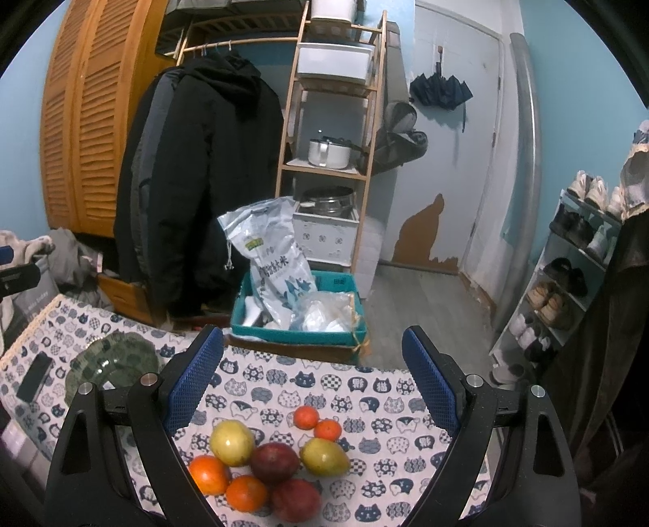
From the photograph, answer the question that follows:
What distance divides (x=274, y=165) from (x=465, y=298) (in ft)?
4.840

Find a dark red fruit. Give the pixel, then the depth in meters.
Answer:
(275, 462), 0.265 meters

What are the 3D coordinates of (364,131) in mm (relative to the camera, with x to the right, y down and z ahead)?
(216, -560, 958)

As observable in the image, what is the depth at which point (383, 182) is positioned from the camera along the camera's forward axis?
106.1 cm

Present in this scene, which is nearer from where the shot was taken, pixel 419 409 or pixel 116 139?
pixel 419 409

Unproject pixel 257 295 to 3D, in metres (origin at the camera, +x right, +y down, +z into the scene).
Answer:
(-0.157, 0.092, 0.682)

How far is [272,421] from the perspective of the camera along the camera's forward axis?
0.377 meters

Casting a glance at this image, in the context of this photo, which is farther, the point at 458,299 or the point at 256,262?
the point at 458,299

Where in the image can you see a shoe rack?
[568,276]

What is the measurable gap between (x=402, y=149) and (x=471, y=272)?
1.337m

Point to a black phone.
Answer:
[35, 377]

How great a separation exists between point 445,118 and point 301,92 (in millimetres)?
1002

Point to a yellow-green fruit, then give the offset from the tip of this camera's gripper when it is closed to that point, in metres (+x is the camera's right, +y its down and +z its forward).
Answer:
(325, 456), offset (0.016, 0.247, 0.156)

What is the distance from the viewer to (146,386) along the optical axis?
0.211 feet

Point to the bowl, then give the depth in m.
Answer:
(114,365), 0.391 m

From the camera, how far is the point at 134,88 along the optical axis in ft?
1.641

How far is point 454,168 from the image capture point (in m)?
1.416

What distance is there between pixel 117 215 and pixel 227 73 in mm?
564

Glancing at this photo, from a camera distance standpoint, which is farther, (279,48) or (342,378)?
(279,48)

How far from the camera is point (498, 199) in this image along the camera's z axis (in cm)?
133.8

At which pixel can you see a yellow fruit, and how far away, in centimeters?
[232,442], 28.0 centimeters

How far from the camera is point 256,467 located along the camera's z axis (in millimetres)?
259

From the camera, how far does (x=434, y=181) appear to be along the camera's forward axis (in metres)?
1.473
